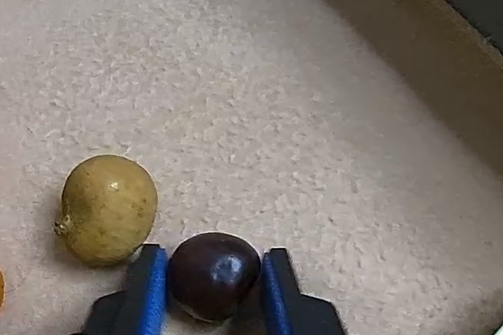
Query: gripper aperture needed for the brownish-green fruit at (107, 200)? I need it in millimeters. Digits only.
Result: 24
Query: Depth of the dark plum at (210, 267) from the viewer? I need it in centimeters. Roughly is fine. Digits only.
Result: 11
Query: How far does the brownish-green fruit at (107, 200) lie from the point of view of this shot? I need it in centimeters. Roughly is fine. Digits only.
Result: 11
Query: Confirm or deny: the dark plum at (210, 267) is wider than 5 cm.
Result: No
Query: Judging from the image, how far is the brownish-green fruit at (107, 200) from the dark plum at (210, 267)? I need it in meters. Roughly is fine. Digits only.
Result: 0.03
